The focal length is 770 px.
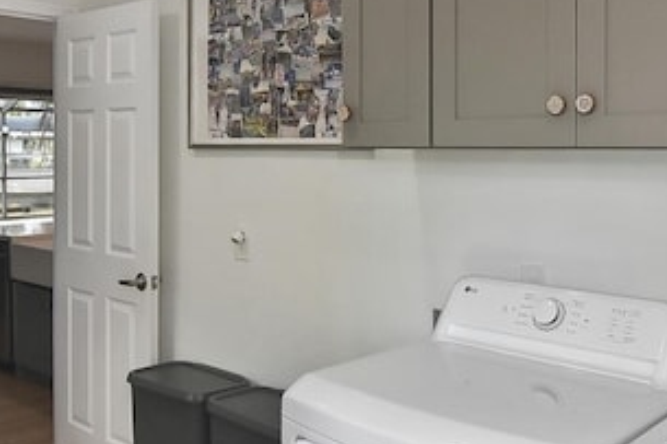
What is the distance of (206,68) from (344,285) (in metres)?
1.07

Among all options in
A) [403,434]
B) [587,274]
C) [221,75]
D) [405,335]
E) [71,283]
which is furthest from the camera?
[71,283]

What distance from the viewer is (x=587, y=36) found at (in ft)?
5.11

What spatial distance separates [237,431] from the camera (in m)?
2.49

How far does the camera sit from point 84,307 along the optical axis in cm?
348

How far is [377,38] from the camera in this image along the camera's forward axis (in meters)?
1.99

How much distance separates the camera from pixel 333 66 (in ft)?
8.25

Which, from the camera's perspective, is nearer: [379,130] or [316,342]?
[379,130]

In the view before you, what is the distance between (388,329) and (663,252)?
93 centimetres

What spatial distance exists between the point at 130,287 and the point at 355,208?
3.79 feet

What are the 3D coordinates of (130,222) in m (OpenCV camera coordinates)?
(-0.81, -0.01, 3.21)

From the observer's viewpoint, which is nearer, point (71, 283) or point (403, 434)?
point (403, 434)

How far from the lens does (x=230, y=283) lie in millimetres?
3008

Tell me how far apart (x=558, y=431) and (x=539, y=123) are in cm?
66

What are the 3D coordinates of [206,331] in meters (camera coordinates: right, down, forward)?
(-0.49, 0.42, 3.13)

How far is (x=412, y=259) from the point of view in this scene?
7.78 feet

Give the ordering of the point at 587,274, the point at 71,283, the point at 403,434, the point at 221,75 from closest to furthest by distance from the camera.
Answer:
1. the point at 403,434
2. the point at 587,274
3. the point at 221,75
4. the point at 71,283

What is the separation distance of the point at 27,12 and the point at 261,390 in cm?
206

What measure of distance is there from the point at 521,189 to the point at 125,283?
1.78 m

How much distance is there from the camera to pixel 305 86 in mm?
2623

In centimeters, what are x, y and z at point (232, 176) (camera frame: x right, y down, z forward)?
(-38, -18, 298)

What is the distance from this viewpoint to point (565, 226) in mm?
1991

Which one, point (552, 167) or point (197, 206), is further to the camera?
point (197, 206)
